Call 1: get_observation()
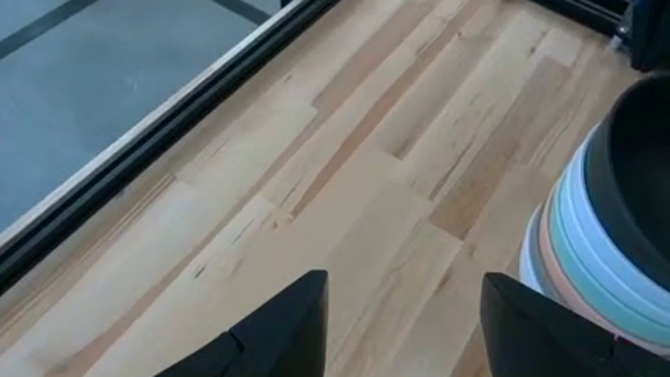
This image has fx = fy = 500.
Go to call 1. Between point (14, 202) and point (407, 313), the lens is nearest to point (407, 313).
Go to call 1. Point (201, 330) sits 38.7 cm from the camera.
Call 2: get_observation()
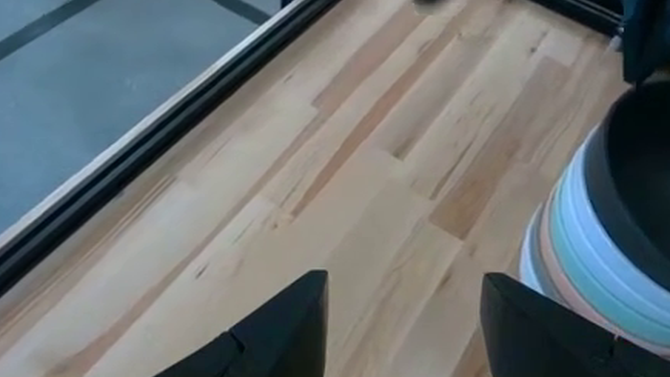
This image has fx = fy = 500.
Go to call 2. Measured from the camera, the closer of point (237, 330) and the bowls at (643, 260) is point (237, 330).
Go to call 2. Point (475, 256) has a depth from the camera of 43.6 cm.
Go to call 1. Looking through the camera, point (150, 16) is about 192.9 cm away.
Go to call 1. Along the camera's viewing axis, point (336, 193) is 46.6 cm out.
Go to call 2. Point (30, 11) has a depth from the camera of 189.7 cm.
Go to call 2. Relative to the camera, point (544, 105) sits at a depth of 54.8 cm.
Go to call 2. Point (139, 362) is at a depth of 37.1 cm.
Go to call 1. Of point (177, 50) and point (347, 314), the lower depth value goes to point (347, 314).
